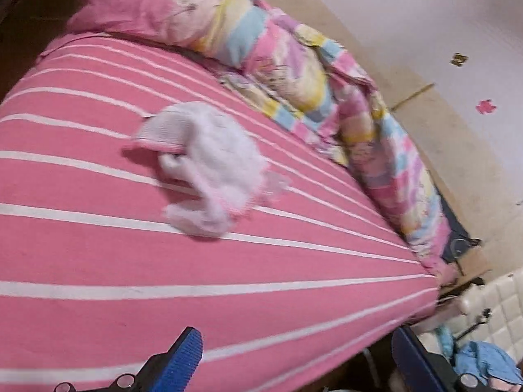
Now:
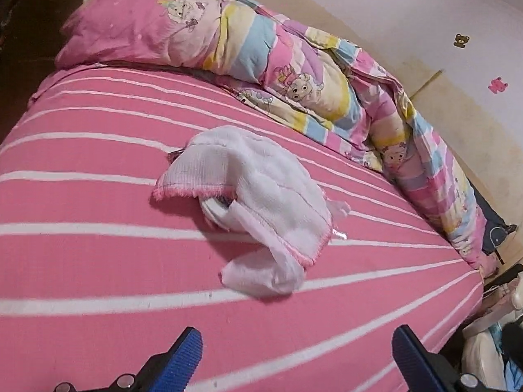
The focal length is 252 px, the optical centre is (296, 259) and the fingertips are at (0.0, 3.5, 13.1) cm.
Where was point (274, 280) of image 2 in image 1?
[202, 220]
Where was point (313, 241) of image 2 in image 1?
[243, 198]
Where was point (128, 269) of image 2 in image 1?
[95, 195]
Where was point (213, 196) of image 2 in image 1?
[169, 152]
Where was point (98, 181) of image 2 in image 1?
[85, 130]
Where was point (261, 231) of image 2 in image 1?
[198, 181]
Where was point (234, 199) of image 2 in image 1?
[184, 155]
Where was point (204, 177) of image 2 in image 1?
[165, 136]
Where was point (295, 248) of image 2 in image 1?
[226, 199]
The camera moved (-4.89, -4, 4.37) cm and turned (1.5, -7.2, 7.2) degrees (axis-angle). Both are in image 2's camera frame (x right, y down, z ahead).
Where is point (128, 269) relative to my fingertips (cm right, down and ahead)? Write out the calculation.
Same point in image 1: (95, 195)
Lens distortion: too large to triangulate
Depth ≈ 15.7 cm
Right of the camera ≈ -12.5 cm
Down from the camera ≈ 0.7 cm
From the fingertips = (right, down, depth) − fingertips = (-12.5, 0.7, 15.7) − (0.0, 3.5, 13.1) = (-12.5, -2.8, 2.6) cm
Would closing now pinch that exact spot? no
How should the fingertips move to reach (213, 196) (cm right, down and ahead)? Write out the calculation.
Same point in image 1: (169, 152)
Lens distortion: too large to triangulate
Depth ≈ 21.4 cm
Right of the camera ≈ -7.5 cm
Down from the camera ≈ -5.8 cm
From the fingertips = (right, down, depth) − fingertips = (-7.5, -5.8, 21.4) − (0.0, 3.5, 13.1) = (-7.5, -9.3, 8.3) cm
Would closing now pinch that exact spot? no
